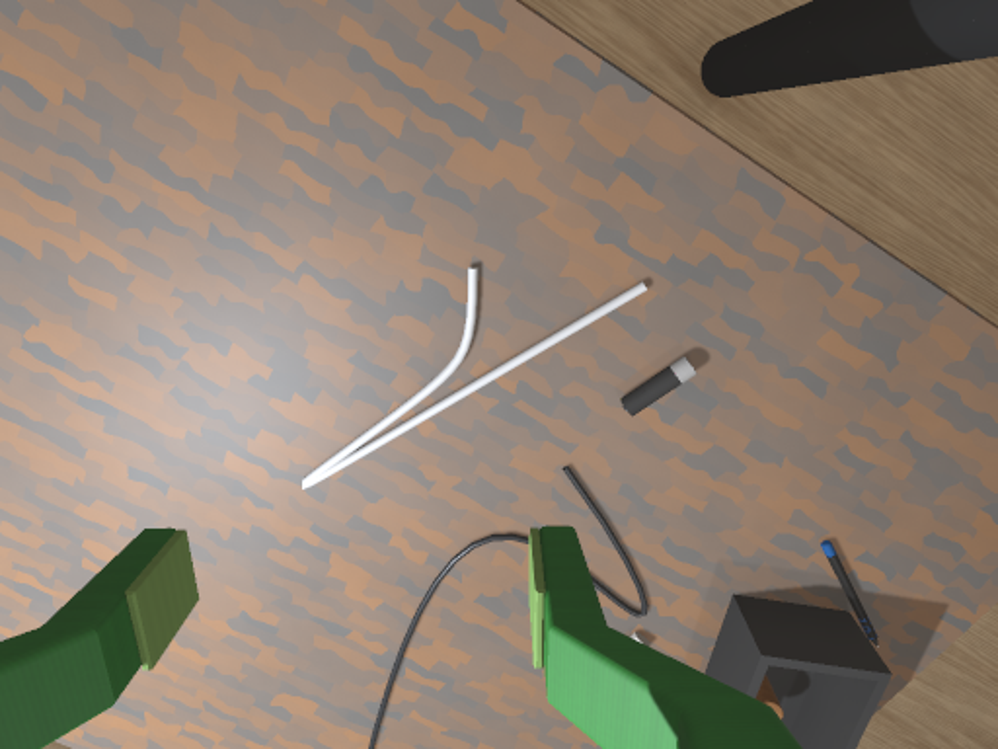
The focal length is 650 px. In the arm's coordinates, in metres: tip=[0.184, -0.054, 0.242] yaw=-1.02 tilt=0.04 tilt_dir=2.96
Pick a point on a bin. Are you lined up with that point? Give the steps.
Bin: at (804, 646)
Where the gripper would land: (468, 262)
Error right in the picture ≈ 0.228 m
Error up in the picture ≈ -0.257 m
Picture right, in the arm's axes = (cos(yaw), sin(yaw)) = (cos(-1.02), sin(-1.02)) = (0.523, -0.852)
Picture up, in the arm's axes = (-sin(yaw), cos(yaw)) = (0.852, 0.523)
Move = error right × picture right + error up × picture up = 0.228 × (0.523, -0.852) + (-0.257) × (0.852, 0.523) = (-0.100, -0.329) m
Target = tip + move = (0.184, -0.054) + (-0.100, -0.329) = (0.084, -0.383) m
Length of the move = √((-0.100)² + (-0.329)²) = 0.344 m
Lined up (within 0.02 m)? 0.344 ≥ 0.02, so no
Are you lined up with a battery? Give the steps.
Battery: at (657, 387)
Where the gripper would land: (468, 262)
Error right in the picture ≈ 0.121 m
Error up in the picture ≈ -0.078 m
Picture right, in the arm's axes = (cos(yaw), sin(yaw)) = (cos(-1.02), sin(-1.02)) = (0.523, -0.852)
Picture up, in the arm's axes = (-sin(yaw), cos(yaw)) = (0.852, 0.523)
Move = error right × picture right + error up × picture up = 0.121 × (0.523, -0.852) + (-0.078) × (0.852, 0.523) = (-0.003, -0.144) m
Target = tip + move = (0.184, -0.054) + (-0.003, -0.144) = (0.181, -0.198) m
Length of the move = √((-0.003)² + (-0.144)²) = 0.144 m
Lined up (within 0.02 m)? 0.144 ≥ 0.02, so no
